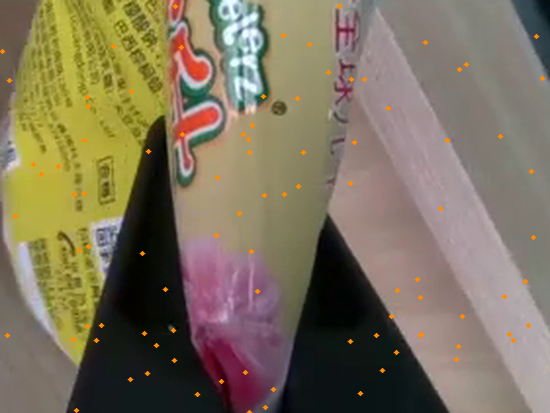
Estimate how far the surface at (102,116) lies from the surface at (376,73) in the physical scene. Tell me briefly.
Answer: About 17.2 cm apart.
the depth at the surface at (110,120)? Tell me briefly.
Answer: Depth: 10.7 cm.
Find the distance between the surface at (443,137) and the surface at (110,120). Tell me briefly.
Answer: approx 18.2 cm
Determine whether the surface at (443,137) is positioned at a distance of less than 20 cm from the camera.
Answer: No
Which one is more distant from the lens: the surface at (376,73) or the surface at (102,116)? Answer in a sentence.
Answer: That's the surface at (376,73).
